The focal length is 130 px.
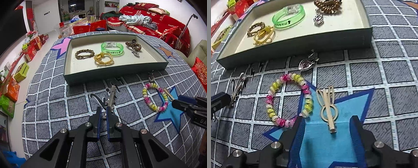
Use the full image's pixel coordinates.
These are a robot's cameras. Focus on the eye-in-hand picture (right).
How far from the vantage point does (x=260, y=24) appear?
0.29 meters

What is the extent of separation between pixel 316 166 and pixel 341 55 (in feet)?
0.47

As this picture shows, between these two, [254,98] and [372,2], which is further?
[372,2]

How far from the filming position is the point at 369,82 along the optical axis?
0.15 metres

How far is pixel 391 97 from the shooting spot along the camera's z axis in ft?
0.43

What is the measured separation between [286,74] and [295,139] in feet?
0.36

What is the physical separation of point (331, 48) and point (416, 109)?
0.14 meters

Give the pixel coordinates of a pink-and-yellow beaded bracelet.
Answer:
[289,100]

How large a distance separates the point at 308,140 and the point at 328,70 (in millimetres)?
90

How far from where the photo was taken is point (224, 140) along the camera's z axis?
0.16 metres

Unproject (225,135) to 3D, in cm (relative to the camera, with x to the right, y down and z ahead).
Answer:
(-14.2, 8.0, 16.4)

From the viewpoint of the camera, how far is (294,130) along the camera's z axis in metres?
0.10

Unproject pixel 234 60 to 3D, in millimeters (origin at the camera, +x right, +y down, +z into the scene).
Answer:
(-153, -44, 217)

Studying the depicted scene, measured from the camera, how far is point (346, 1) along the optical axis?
259mm

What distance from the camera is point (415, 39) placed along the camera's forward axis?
159mm

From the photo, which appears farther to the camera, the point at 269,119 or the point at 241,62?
the point at 241,62

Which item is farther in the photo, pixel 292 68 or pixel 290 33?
pixel 290 33

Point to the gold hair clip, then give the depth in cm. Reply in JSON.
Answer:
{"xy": [328, 106], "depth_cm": 14.5}

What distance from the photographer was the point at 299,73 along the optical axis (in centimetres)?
18.2

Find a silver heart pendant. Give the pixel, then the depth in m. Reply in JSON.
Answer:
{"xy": [306, 64], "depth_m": 0.182}
